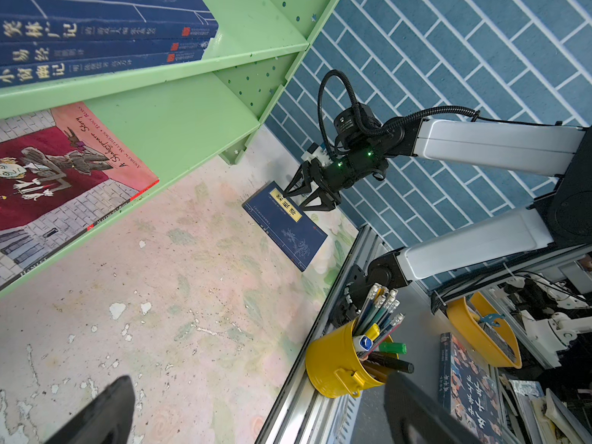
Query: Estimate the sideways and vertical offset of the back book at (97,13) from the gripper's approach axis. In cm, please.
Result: left by 6.9 centimeters / up by 11.9 centimeters
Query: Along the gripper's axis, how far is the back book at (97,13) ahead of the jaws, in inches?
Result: 3.2 inches
